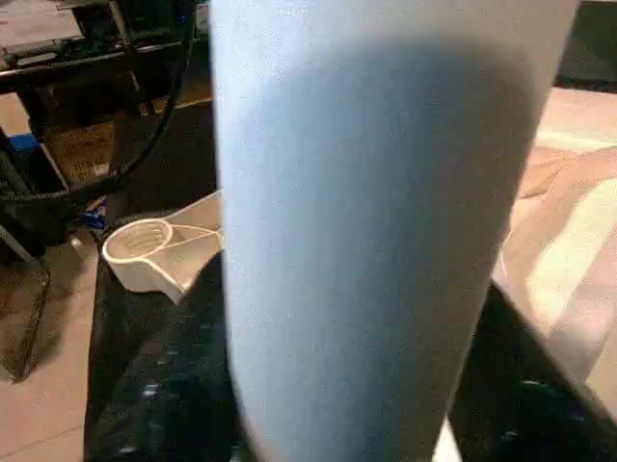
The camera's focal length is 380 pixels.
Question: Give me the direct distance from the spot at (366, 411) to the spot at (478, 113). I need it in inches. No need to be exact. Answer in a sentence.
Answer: The spot at (478, 113) lies at a distance from the spot at (366, 411) of about 2 inches.

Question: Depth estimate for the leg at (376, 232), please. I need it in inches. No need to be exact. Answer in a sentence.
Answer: From the viewpoint of this photo, the leg at (376, 232) is 2 inches away.

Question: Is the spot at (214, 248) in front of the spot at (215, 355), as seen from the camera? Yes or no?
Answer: no

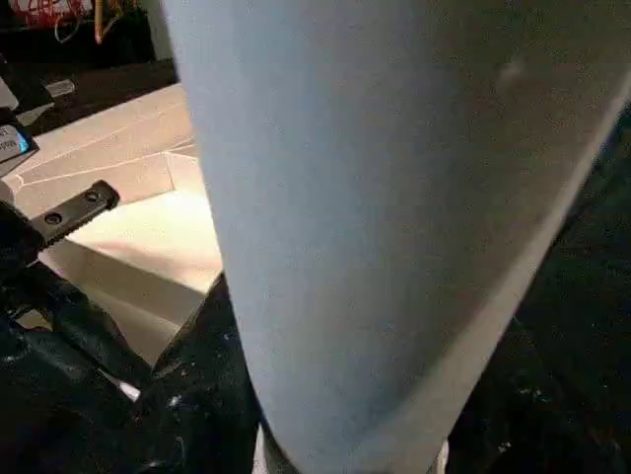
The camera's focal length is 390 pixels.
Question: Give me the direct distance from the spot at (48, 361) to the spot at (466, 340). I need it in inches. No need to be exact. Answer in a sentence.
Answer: The spot at (466, 340) lies at a distance from the spot at (48, 361) of about 7 inches.

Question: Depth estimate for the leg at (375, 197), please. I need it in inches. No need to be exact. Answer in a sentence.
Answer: From the viewpoint of this photo, the leg at (375, 197) is 2 inches away.

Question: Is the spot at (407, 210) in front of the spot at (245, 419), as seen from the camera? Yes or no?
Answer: yes

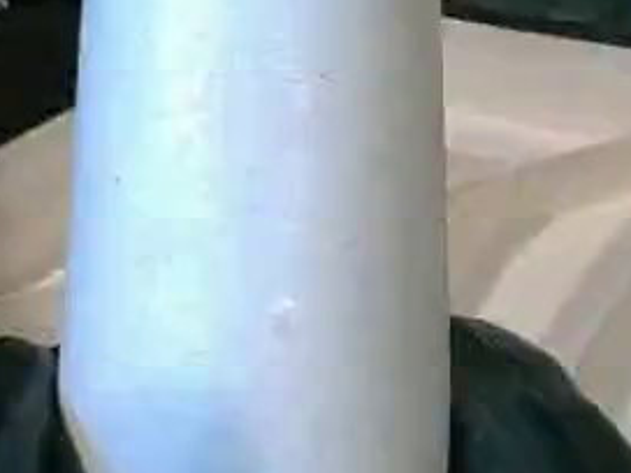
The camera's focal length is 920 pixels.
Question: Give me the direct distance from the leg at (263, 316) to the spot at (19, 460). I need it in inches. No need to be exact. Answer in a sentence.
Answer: The spot at (19, 460) lies at a distance from the leg at (263, 316) of about 1 inch.

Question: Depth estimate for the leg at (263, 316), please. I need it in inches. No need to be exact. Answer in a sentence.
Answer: From the viewpoint of this photo, the leg at (263, 316) is 3 inches away.

